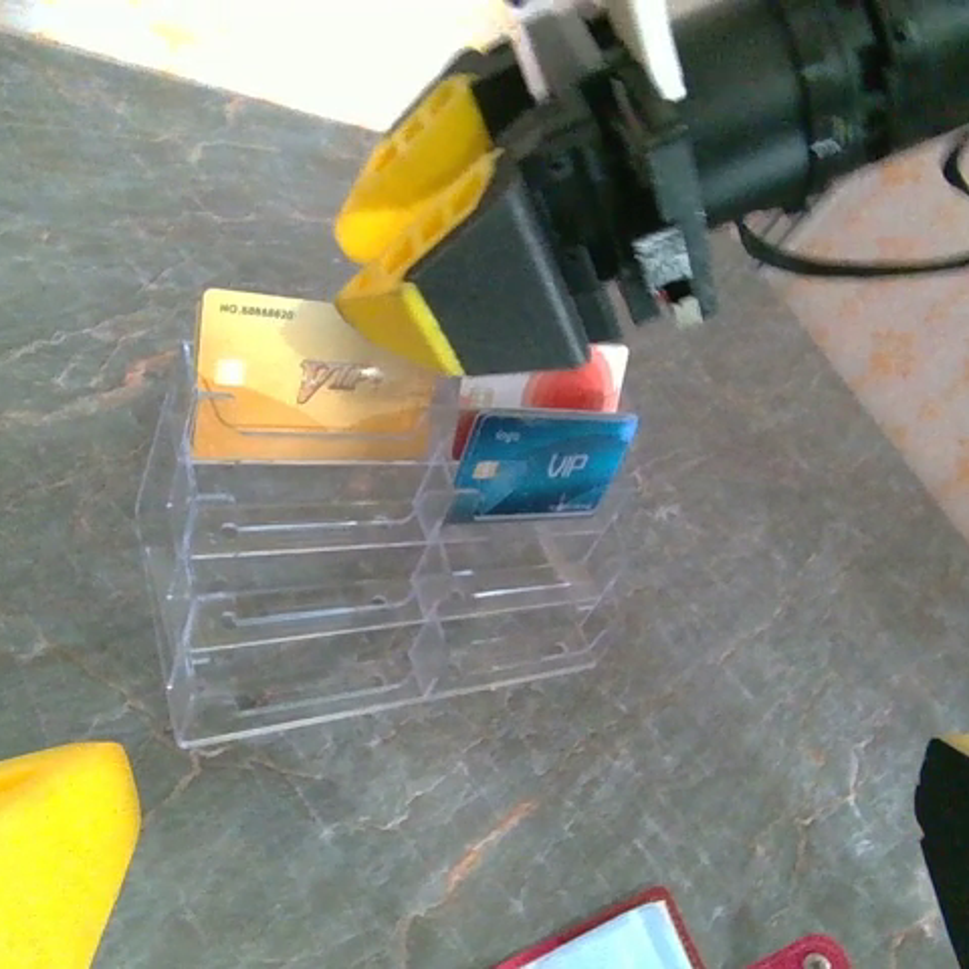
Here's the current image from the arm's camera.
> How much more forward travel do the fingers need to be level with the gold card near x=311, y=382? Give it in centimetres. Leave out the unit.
20.2
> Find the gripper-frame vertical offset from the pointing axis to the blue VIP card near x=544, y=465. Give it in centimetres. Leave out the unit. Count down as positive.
7.1
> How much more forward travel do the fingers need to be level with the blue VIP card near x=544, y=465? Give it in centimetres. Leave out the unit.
24.7
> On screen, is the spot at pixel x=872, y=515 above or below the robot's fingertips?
above
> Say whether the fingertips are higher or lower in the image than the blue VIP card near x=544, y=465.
lower
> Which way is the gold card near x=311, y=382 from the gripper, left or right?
left
